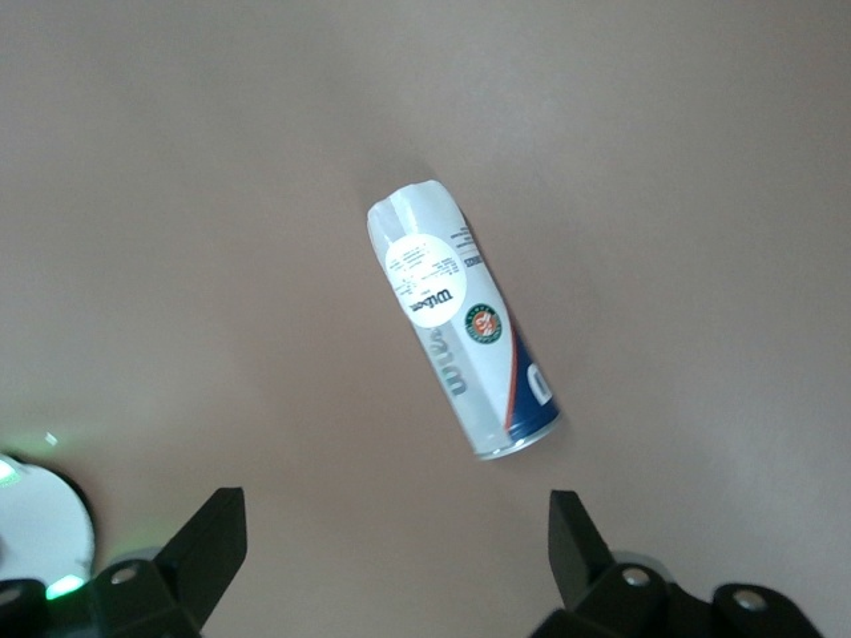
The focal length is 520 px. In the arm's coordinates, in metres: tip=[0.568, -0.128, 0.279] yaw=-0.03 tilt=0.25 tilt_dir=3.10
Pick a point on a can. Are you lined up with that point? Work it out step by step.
Can: pixel (427, 251)
Spot straight below the gripper: (490, 381)
Error right in the image ≈ -0.045 m
Error up in the image ≈ 0.097 m
Image right, in the arm's axes = (cos(yaw), sin(yaw)) = (cos(-0.03), sin(-0.03)) = (1.000, -0.030)
Image up, in the arm's axes = (-sin(yaw), cos(yaw)) = (0.030, 1.000)
Move = error right × image right + error up × image up = -0.045 × (1.000, -0.030) + 0.097 × (0.030, 1.000) = (-0.042, 0.098) m
Target = tip + move = (0.568, -0.128) + (-0.042, 0.098) = (0.526, -0.030) m
Distance to move = √((-0.042)² + 0.098²) = 0.107 m
Lined up (within 0.02 m)? 0.107 ≥ 0.02, so no
